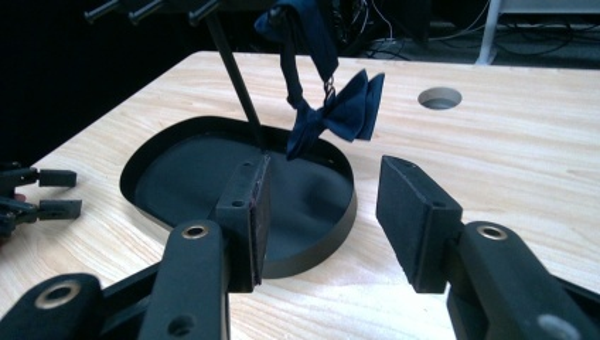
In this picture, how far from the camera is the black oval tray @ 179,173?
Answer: ~0.389 m
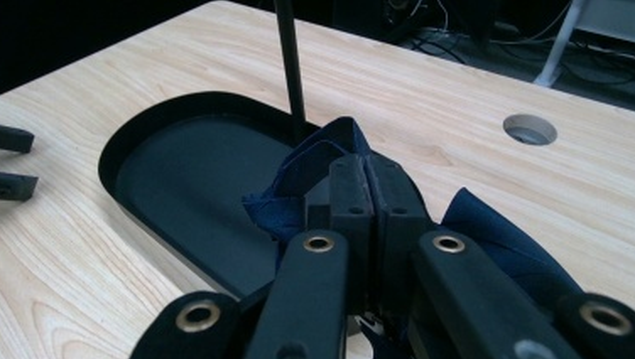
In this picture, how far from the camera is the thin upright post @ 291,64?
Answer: ~0.273 m
